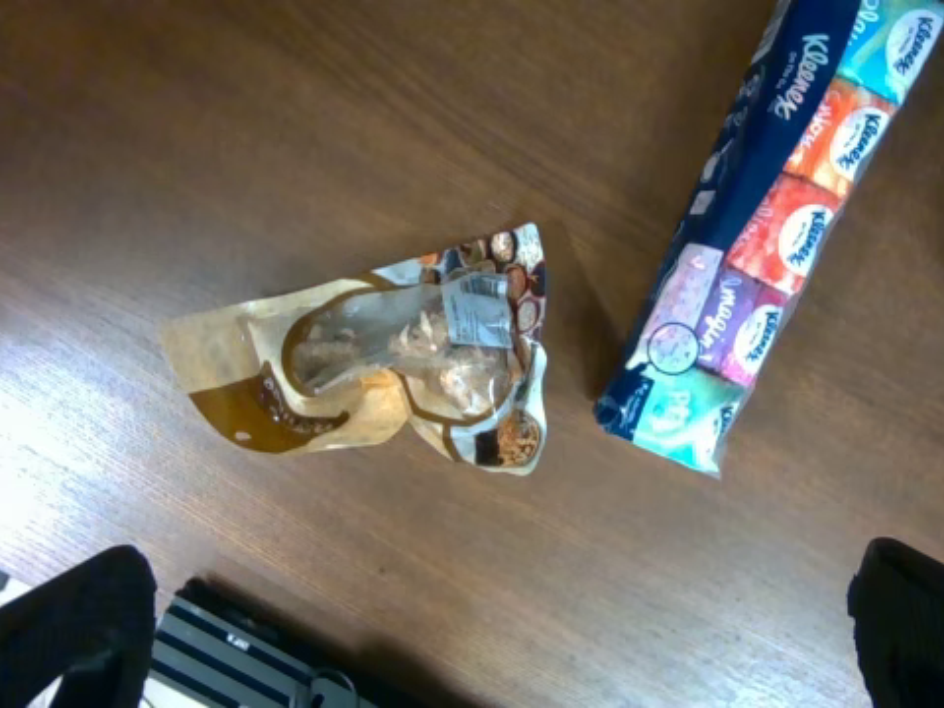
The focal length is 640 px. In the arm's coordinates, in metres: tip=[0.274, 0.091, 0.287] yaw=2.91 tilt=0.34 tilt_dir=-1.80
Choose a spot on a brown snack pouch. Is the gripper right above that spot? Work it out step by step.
Brown snack pouch: pixel (398, 345)
Going straight down, the gripper lands at: (532, 362)
Error right in the image ≈ -0.075 m
Error up in the image ≈ 0.008 m
Image right, in the arm's axes = (cos(yaw), sin(yaw)) = (cos(2.91), sin(2.91)) = (-0.973, 0.230)
Image up, in the arm's axes = (-sin(yaw), cos(yaw)) = (-0.230, -0.973)
Move = error right * image right + error up * image up = -0.075 * (-0.973, 0.230) + 0.008 * (-0.230, -0.973) = (0.071, -0.025) m
New position = tip + move = (0.274, 0.091) + (0.071, -0.025) = (0.345, 0.066) m
Distance to move = sqrt(0.071^2 + (-0.025)^2) = 0.075 m
Lined up (within 0.02 m)? 0.075 >= 0.02, so no
